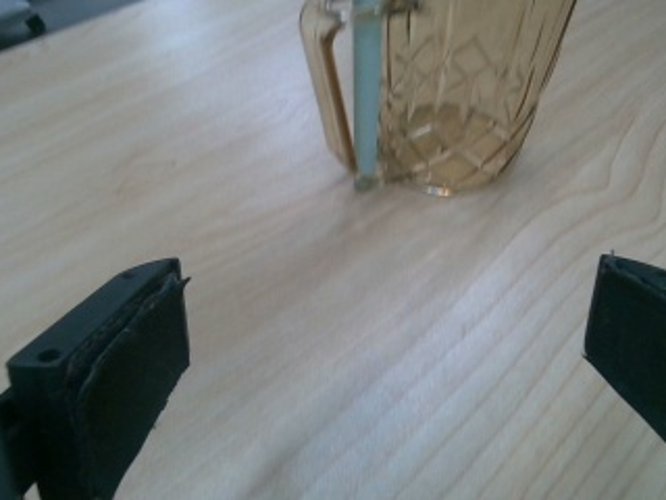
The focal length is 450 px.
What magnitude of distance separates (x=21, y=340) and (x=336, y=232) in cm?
13.1

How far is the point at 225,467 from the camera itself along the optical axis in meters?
0.143

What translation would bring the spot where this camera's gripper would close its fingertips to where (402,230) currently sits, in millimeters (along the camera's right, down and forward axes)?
(19, -16, 85)

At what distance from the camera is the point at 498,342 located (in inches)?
6.43

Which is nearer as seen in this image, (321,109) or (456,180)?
(321,109)

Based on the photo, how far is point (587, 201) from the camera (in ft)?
0.667

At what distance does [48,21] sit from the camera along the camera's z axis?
157.6cm

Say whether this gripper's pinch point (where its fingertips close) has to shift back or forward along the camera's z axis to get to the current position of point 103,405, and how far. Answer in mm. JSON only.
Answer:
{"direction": "back", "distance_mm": 49}

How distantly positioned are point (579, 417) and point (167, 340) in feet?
0.436

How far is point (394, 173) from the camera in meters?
0.208

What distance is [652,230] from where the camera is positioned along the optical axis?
19.1 cm

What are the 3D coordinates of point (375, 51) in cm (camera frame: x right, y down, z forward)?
(1.5, -6.8, 15.3)

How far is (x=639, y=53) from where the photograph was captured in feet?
0.897

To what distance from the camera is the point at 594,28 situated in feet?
0.964

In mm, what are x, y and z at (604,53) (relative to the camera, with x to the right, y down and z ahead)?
(169, -122, 275)

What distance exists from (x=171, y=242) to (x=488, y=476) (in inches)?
6.03

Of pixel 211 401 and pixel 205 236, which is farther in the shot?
pixel 205 236

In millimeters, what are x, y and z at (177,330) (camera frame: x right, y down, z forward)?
(-29, 15, 86)

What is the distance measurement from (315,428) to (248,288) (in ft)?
0.205

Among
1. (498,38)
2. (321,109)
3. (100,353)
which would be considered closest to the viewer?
(100,353)

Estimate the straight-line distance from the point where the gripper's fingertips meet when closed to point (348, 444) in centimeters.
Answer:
6.4

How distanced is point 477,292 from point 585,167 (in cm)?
9.5

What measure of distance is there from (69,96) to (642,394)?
0.314 m

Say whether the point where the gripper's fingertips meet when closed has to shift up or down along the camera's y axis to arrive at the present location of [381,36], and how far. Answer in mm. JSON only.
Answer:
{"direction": "up", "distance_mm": 80}

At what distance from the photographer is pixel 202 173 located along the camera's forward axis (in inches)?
8.95

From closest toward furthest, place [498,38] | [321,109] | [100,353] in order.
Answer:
[100,353]
[498,38]
[321,109]

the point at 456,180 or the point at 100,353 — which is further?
the point at 456,180
